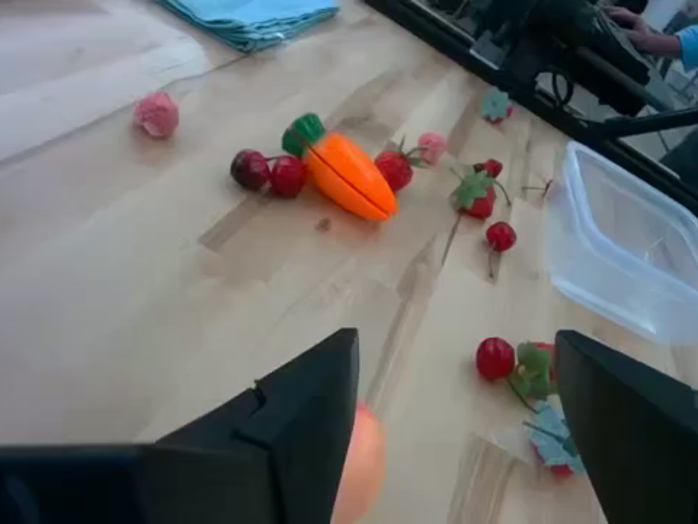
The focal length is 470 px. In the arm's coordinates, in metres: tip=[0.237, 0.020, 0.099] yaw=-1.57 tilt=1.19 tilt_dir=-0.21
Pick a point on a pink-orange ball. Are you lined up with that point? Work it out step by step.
Pink-orange ball: pixel (364, 459)
Where the gripper would land if lowered vertically: (292, 521)
Offset right in the image ≈ 0.016 m
Offset up in the image ≈ 0.016 m
Image right, in the arm's axes = (cos(yaw), sin(yaw)) = (cos(-1.57), sin(-1.57)) = (0.001, -1.000)
Image up, in the arm's axes = (-sin(yaw), cos(yaw)) = (1.000, 0.001)
Move = offset right · image right + offset up · image up = 0.016 · (0.001, -1.000) + 0.016 · (1.000, 0.001) = (0.016, -0.016) m
New position = tip + move = (0.237, 0.020) + (0.016, -0.016) = (0.253, 0.004) m
Distance to move = √(0.016² + (-0.016)²) = 0.023 m
Lined up (within 0.02 m)? 0.023 ≥ 0.02, so no
